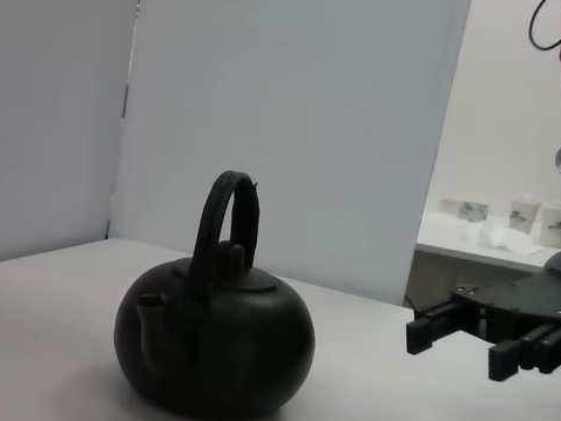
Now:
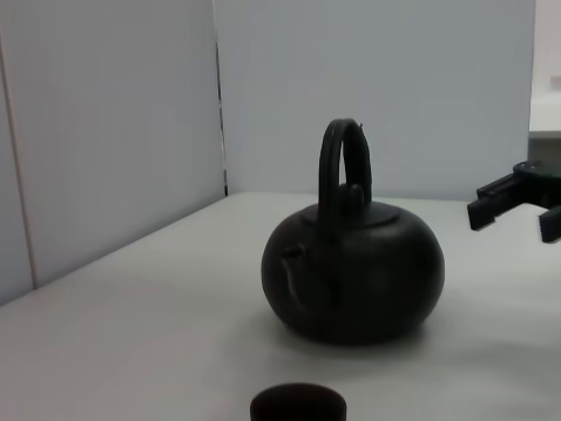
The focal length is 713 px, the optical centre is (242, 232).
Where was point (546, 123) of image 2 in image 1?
[431, 238]
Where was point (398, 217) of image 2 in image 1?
[276, 288]
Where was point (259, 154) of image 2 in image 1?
[150, 202]
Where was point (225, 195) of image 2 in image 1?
[105, 237]
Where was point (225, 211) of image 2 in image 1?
[100, 253]
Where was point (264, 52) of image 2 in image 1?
[176, 100]
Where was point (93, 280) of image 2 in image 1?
out of view
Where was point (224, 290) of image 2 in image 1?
[73, 334]
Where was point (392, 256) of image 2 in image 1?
[262, 327]
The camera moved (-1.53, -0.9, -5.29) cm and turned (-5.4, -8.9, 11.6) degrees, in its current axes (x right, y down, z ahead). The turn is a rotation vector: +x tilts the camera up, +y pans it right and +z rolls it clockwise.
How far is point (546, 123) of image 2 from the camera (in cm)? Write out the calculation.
In image 1: (431, 238)
Lens distortion: small
Corrected for the turn = (431, 238) rotated by (5.4, 8.9, -11.6) degrees = (547, 117)
Shift in y = 117 - 123 = -6 px, too small to triangulate
Depth by eye ≈ 178.2 cm
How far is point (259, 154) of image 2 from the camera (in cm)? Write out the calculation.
In image 1: (150, 202)
Lens distortion: small
Corrected for the turn = (150, 202) rotated by (5.4, 8.9, -11.6) degrees = (249, 143)
Shift in y = 143 - 154 = -11 px
Pixels from centre = 143 - 232 = -89 px
Depth = (focal length × move down - pixels from centre × move ahead) / shift = (713 × (-0.9) - (-89) × (-5.29)) / (-11) = (-641.7 - 470.81) / (-11) = -1112.51 / (-11) = 101.1 cm
